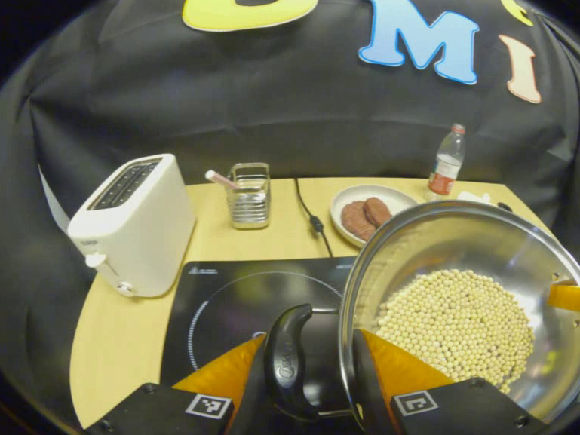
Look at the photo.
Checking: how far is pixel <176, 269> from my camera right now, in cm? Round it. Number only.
37
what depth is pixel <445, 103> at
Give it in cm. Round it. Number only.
45
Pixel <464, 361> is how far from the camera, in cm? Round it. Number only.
13
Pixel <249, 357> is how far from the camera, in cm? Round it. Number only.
11
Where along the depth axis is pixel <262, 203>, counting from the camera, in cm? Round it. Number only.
47
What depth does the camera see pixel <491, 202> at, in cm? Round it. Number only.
53
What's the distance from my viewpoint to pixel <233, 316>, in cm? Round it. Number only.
27
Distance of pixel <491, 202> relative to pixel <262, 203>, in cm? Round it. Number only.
65
